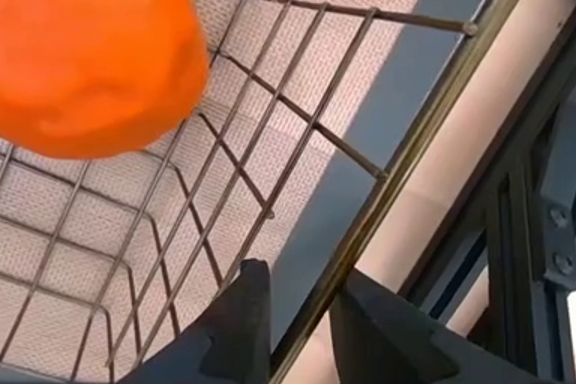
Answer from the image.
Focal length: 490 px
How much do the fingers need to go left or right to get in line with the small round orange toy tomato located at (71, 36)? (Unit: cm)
Left 5.9 centimeters
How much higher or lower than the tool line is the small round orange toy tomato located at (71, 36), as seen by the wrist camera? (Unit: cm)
Up 5.1 centimeters
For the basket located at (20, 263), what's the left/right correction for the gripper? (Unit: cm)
Left 11.5 centimeters
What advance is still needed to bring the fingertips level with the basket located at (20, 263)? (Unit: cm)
9.1 centimeters
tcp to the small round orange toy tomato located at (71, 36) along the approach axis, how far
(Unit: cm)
3.5 centimeters
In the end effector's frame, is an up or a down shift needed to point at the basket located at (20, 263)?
Down
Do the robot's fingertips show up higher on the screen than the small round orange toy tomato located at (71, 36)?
No
